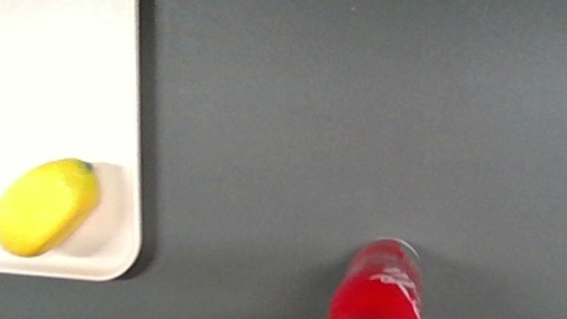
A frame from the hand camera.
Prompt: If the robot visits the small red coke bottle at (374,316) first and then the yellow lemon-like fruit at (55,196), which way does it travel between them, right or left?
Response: left

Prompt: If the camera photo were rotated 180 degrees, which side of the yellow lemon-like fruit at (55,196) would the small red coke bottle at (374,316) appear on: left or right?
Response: left

